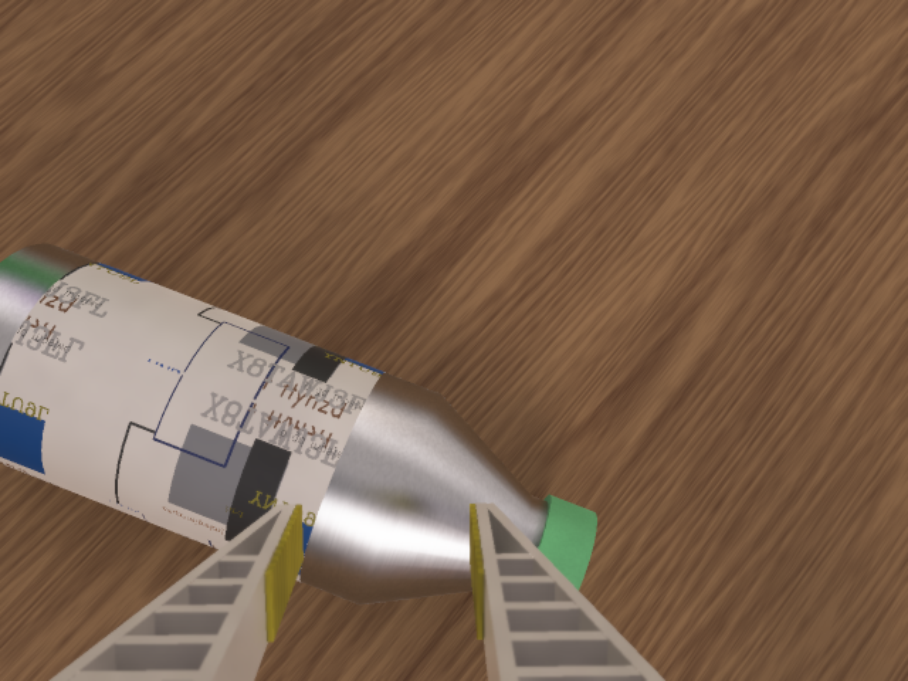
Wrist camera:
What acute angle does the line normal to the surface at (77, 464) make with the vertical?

50 degrees

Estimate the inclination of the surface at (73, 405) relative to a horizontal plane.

21 degrees

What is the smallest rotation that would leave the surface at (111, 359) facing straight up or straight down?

5 degrees

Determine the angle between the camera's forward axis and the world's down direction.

17 degrees

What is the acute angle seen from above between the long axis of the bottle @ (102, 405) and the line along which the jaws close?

21 degrees

